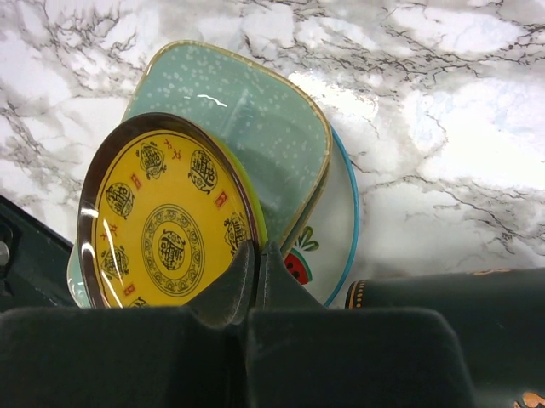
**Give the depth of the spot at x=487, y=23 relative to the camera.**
about 199 mm

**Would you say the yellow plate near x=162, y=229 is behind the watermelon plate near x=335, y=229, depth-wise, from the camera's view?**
no

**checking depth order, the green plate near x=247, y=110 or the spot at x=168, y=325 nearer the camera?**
the spot at x=168, y=325

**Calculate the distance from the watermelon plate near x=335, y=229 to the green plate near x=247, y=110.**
about 98 mm

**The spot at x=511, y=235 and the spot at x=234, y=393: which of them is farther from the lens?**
the spot at x=511, y=235

